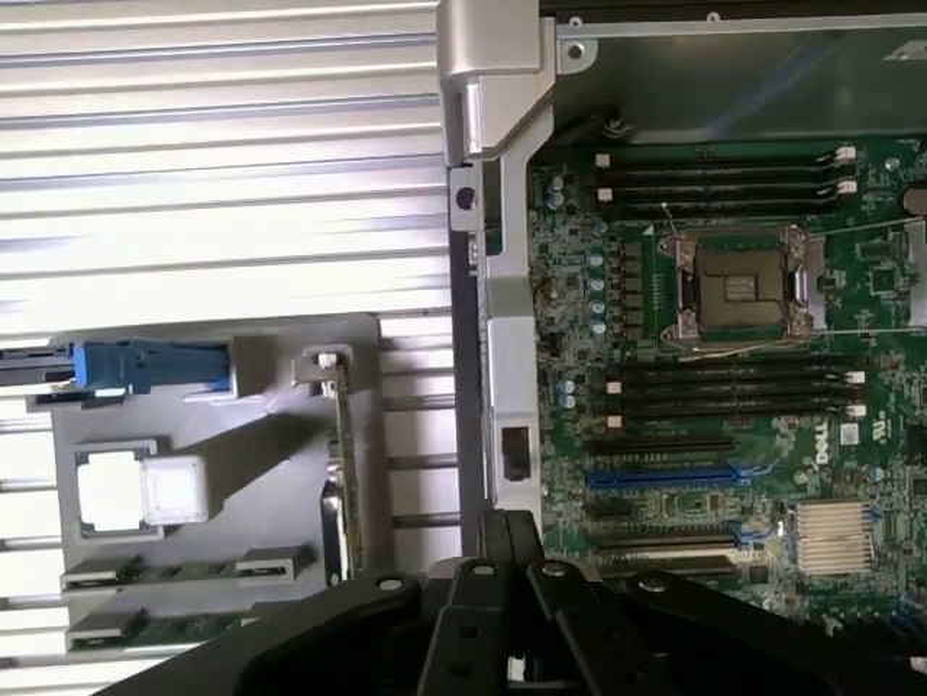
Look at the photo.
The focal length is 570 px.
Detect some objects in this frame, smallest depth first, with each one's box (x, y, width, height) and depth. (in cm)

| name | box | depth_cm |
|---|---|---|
| white cube | [140, 455, 70, 71] | 23.4 |
| blue plastic connector | [74, 341, 156, 53] | 24.3 |
| open computer chassis | [439, 0, 488, 642] | 35.1 |
| blue plastic connector | [587, 467, 160, 23] | 35.2 |
| silver heat sink | [797, 502, 75, 74] | 35.2 |
| green computer motherboard | [529, 138, 398, 483] | 35.5 |
| gray parts tray | [51, 315, 342, 307] | 37.2 |

